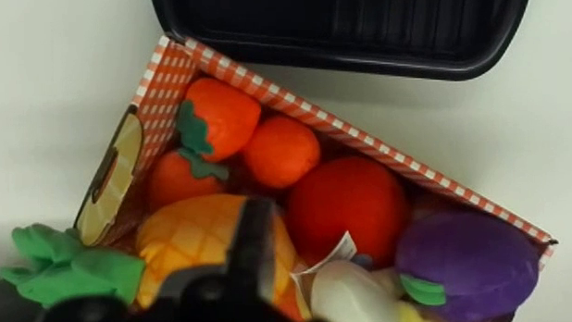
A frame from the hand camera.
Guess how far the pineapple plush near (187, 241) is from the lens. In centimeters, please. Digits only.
38.9

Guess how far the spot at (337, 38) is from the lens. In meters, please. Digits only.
0.472

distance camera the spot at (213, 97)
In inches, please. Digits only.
17.1

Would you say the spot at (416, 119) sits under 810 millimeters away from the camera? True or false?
true

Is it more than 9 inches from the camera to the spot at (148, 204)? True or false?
true

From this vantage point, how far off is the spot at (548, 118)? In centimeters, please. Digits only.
49.1

